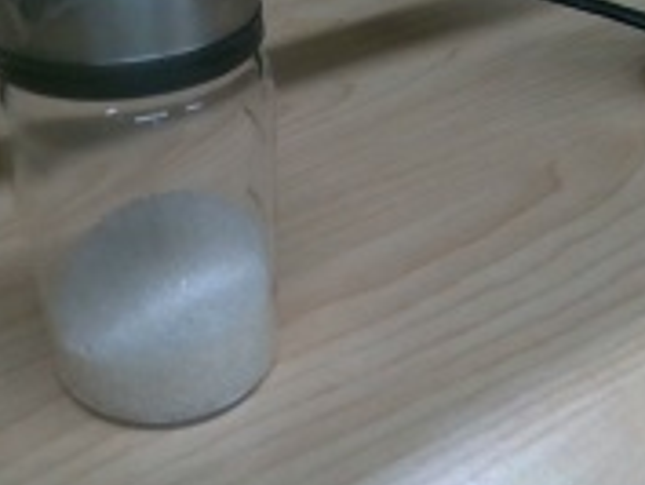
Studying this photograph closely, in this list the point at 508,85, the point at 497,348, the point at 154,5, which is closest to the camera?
the point at 154,5

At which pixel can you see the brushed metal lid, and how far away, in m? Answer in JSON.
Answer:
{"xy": [122, 12], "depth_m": 0.109}

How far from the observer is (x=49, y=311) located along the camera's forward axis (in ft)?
0.45

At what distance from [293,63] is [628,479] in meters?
0.18

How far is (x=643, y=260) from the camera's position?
7.37 inches

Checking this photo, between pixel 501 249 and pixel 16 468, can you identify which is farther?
pixel 501 249

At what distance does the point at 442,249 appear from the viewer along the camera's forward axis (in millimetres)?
188

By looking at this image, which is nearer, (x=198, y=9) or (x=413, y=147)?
(x=198, y=9)

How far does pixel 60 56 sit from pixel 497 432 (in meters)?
0.10

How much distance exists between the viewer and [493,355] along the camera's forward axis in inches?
6.30

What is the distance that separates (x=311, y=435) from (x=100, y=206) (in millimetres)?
56

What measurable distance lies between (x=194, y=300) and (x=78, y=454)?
36 mm

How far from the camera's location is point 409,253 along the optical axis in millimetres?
187

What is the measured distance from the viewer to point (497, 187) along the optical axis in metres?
0.21

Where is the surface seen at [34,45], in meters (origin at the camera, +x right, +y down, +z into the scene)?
(-0.041, -0.028, 0.111)

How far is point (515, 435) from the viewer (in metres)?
0.14

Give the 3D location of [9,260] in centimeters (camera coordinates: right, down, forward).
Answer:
(-7.3, 0.4, 17.9)

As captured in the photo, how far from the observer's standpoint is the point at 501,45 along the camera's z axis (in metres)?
0.29
